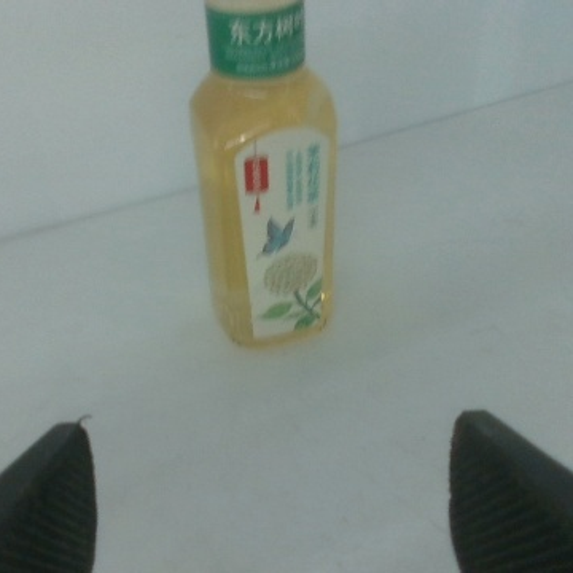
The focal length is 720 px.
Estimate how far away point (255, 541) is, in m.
0.30
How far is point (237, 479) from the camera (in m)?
0.32
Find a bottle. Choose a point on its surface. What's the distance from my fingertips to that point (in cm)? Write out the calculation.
Where the fingertips would meet: at (275, 463), depth ≈ 11.9 cm
Bottle: at (265, 118), depth ≈ 30.1 cm
Ahead = object depth - fingertip depth = 30.1 - 11.9 = 18.2 cm
Right of the fingertips ≈ 0.1 cm
Down from the fingertips ≈ -10.0 cm
Distance = sqrt(ahead^2 + right^2 + down^2) = sqrt(18.2^2 + 0.1^2 + (-10.0)^2) = 20.8 cm
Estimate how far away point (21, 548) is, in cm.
8.6
